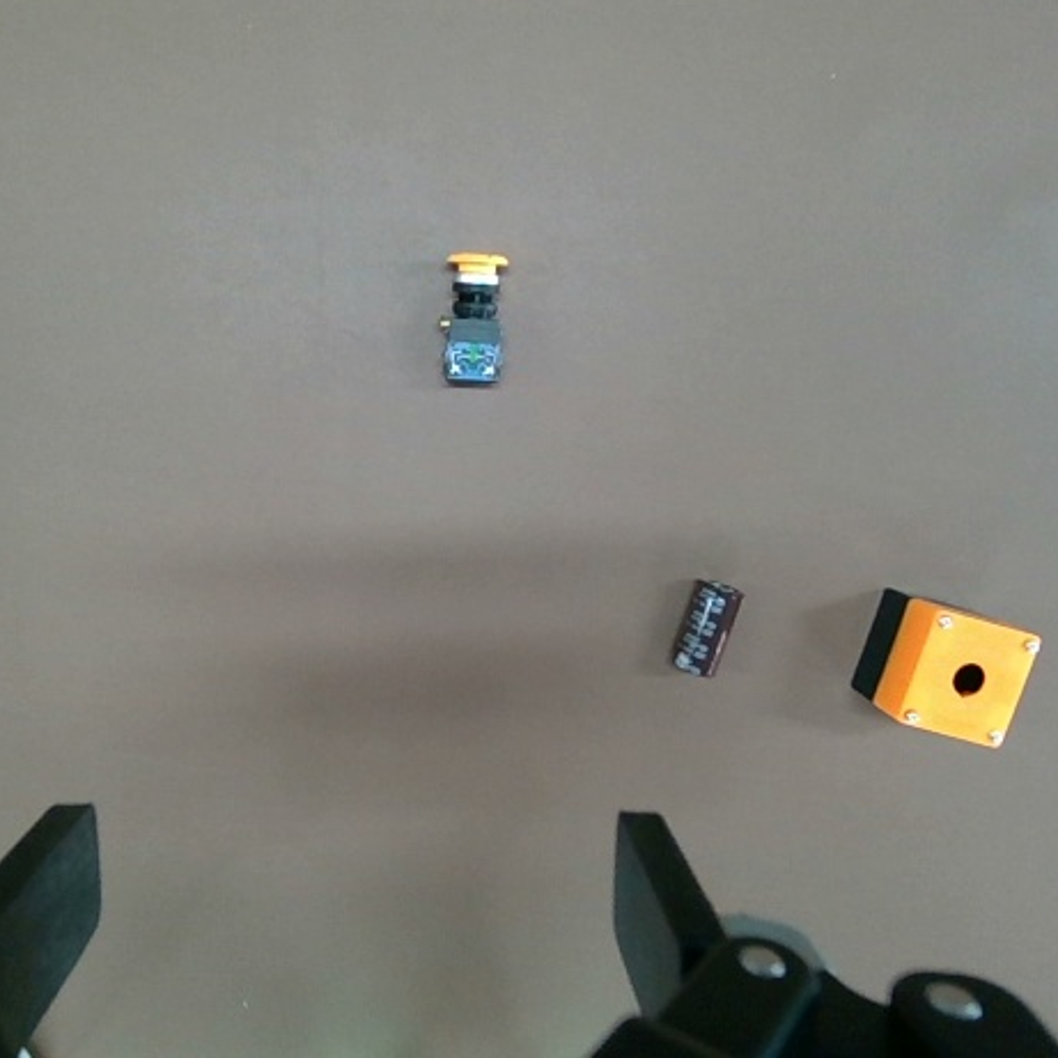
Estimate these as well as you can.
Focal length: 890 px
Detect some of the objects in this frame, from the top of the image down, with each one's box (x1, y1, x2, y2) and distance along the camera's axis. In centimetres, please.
1. black cylindrical capacitor: [675, 581, 744, 677], 58.7 cm
2. yellow push button switch: [851, 590, 1040, 748], 57.0 cm

